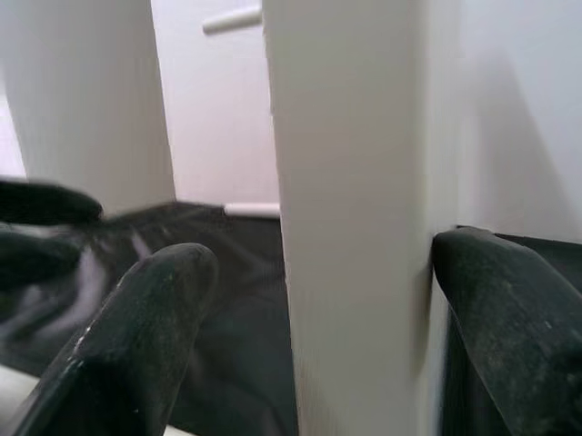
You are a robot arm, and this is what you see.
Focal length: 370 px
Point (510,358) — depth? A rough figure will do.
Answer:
~7 cm
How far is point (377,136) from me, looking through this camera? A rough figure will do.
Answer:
~8 cm
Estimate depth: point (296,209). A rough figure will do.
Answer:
~9 cm
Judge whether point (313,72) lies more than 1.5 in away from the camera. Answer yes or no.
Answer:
Yes
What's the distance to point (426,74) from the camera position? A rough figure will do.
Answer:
~8 cm
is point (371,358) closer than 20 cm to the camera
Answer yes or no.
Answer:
Yes
